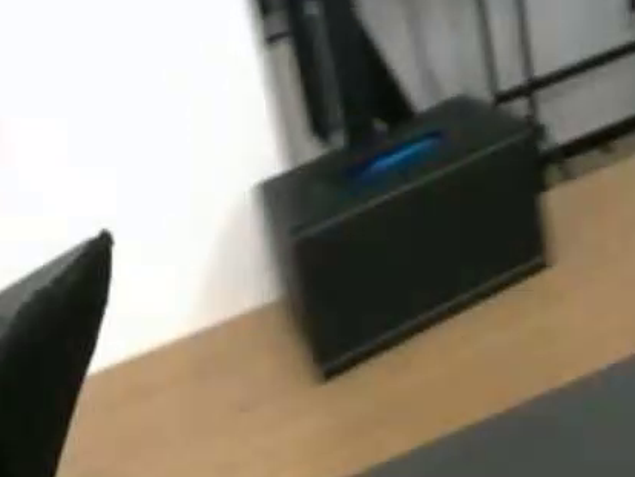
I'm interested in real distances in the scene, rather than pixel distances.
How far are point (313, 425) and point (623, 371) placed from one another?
0.810 feet

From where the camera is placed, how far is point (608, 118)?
3130 mm

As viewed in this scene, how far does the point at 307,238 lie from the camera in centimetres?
65.0

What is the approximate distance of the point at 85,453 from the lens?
0.696 m

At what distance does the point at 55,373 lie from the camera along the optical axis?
0.114 m

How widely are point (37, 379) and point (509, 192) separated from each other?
0.635 m

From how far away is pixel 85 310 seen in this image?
0.403 feet

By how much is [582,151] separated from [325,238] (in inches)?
107.05

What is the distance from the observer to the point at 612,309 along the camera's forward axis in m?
0.620

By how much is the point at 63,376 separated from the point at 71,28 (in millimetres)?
611

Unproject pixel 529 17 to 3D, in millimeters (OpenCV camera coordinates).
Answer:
(868, -672, 3032)

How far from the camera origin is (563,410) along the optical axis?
1.746 feet

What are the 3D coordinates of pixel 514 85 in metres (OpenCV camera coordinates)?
(0.813, -0.471, 3.057)

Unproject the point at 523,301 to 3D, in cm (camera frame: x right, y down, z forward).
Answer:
(19.0, 4.3, 67.7)

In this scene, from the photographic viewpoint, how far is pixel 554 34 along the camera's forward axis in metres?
3.077

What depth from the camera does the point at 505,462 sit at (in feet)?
1.668
